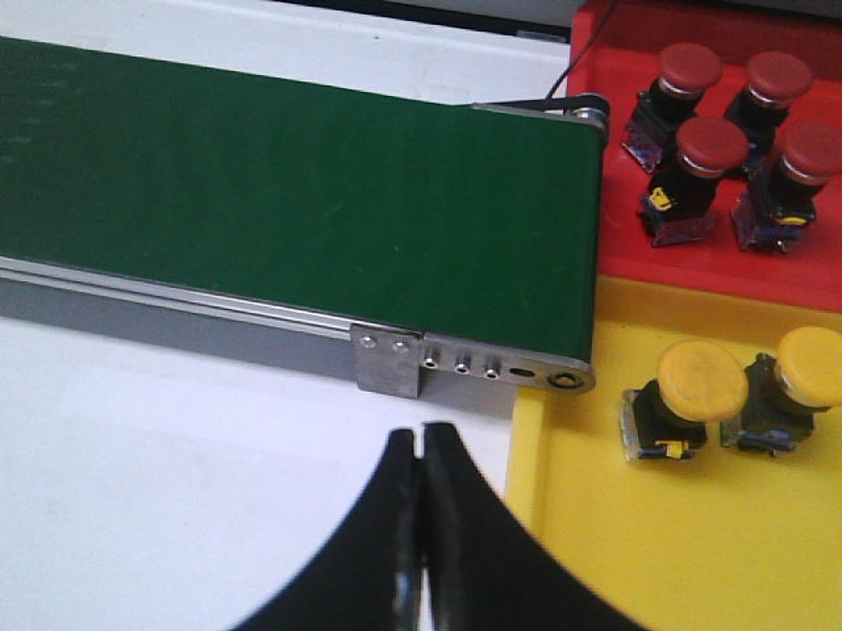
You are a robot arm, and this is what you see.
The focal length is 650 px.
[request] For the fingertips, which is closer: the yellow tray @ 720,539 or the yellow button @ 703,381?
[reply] yellow button
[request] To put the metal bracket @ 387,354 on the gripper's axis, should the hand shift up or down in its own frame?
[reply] down
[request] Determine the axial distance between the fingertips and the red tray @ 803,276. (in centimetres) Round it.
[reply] 28
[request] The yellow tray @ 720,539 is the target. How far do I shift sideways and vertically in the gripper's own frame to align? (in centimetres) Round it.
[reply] 14 to the right, 15 down
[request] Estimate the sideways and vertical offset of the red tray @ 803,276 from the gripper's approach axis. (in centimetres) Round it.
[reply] 23 to the right, 6 down
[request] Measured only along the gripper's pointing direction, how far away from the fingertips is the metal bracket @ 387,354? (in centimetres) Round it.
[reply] 18
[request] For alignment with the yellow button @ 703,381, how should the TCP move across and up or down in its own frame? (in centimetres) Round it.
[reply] 12 to the right, 6 down
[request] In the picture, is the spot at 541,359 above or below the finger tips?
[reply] above
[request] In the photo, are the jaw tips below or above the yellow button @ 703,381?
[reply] below
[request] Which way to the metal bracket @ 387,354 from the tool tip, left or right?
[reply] left
